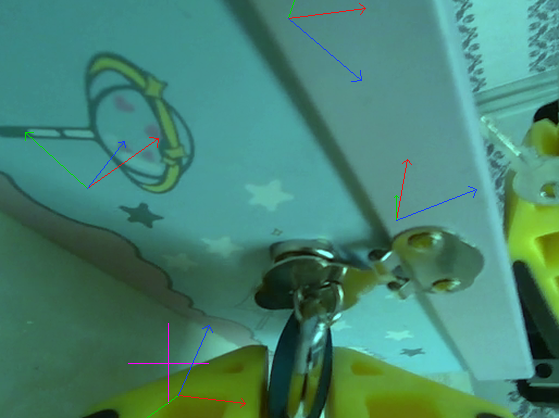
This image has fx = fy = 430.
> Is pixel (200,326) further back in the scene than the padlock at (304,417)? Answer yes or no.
Yes.
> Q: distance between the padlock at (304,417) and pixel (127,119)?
About 0.057 m.
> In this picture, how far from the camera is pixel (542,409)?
About 0.546 m.
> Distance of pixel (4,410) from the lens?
About 0.066 m.
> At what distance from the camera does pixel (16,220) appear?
About 0.075 m.
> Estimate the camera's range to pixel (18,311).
About 0.071 m.
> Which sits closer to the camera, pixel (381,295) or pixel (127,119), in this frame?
Pixel (127,119).
